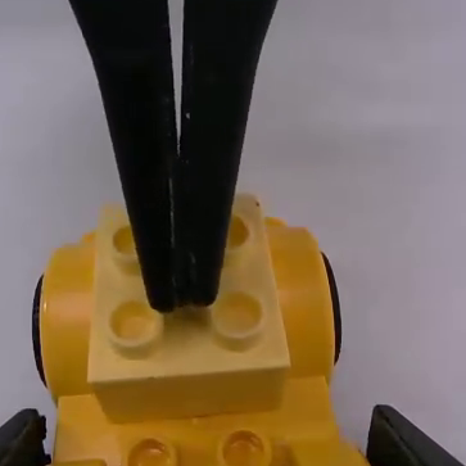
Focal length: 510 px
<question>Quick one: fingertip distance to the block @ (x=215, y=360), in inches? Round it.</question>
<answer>1 inch away.</answer>
